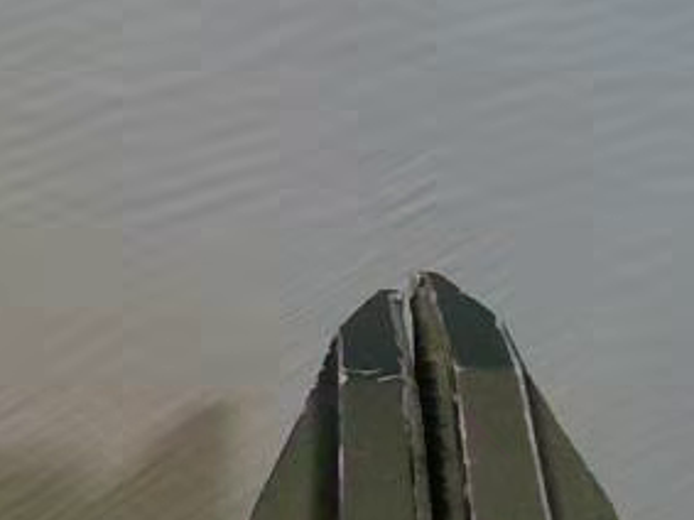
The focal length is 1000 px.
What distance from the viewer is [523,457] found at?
0.081 m

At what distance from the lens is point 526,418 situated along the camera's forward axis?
0.278 feet

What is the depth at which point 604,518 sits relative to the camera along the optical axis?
8.1cm

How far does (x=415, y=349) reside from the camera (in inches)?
3.62

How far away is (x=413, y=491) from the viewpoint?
78 mm

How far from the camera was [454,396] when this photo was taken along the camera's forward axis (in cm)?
8.4
